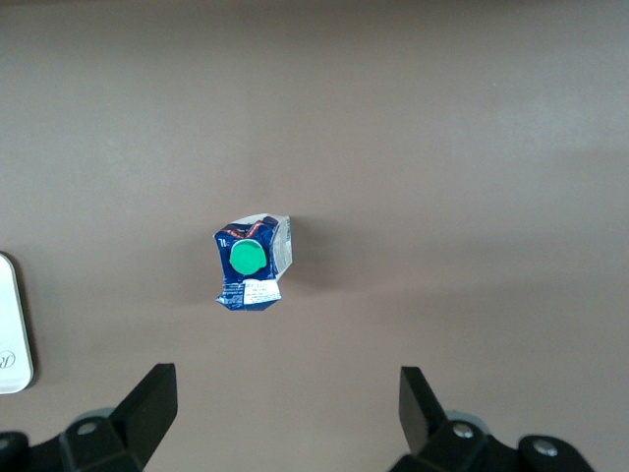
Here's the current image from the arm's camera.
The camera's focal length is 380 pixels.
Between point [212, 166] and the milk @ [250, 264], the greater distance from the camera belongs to point [212, 166].
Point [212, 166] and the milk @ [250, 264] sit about 236 mm from each other.
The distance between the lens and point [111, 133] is 535 mm.
